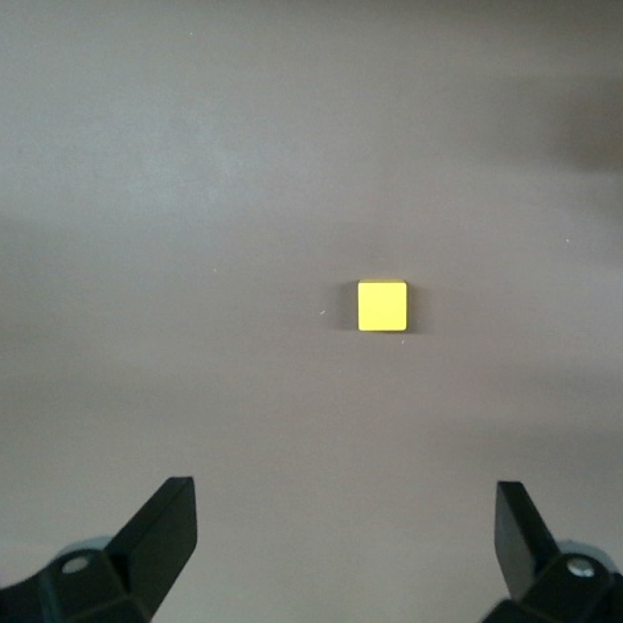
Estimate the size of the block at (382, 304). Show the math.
Actual size ~ 5.2 cm
Opposite edges: (382, 281), (382, 331)
Size in the image = 331 - 281 = 50 px
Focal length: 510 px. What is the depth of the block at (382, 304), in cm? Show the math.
Distance = focal length * actual size / size in the image = 510 * 5.2 / 50 = 53.0 cm
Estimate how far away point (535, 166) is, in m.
0.56
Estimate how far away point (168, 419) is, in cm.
60.3
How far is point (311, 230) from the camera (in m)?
0.57
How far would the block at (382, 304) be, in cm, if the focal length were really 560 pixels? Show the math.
Distance = focal length * actual size / size in the image = 560 * 5.2 / 50 = 58.2 cm
